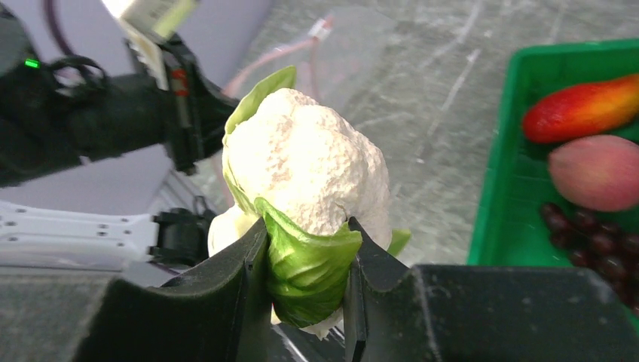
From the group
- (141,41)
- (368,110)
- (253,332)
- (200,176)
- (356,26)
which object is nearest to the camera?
(253,332)

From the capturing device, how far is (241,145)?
0.424 ft

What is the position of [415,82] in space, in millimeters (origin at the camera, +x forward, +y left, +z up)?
(490, -136, 145)

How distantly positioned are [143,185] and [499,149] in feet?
2.417

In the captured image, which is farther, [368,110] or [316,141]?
[368,110]

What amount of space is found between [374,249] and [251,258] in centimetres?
3.6

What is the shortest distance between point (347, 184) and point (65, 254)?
454mm

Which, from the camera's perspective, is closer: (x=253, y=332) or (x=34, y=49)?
(x=253, y=332)

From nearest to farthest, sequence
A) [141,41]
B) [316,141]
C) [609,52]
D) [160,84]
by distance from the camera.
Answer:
[316,141]
[141,41]
[160,84]
[609,52]

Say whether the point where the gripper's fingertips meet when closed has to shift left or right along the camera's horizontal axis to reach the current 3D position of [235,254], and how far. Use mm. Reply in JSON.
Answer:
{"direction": "left", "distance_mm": 20}

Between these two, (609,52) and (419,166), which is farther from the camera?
(419,166)

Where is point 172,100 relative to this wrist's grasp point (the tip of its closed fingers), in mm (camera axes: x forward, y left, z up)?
(81, 102, 74)

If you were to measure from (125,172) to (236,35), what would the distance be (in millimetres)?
395

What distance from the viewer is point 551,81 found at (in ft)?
1.235

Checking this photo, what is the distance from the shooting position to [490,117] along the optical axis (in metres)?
0.416

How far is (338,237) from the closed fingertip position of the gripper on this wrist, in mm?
46

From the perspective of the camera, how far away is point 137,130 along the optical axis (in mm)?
236

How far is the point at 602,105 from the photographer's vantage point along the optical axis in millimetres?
313

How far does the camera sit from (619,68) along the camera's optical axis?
12.94 inches

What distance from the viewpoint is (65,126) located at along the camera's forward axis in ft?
0.687

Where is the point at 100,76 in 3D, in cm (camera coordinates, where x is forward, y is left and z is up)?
(22.5, 15.6, 7.2)

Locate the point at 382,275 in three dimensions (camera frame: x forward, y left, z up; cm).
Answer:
(7.8, -1.4, -2.3)

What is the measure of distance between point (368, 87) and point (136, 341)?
1.737 feet

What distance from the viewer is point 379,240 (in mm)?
151

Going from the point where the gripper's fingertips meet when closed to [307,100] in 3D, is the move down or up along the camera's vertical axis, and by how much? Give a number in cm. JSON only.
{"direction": "up", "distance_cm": 5.6}

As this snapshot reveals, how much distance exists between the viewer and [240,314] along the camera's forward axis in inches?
3.27

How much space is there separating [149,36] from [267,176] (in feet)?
0.447
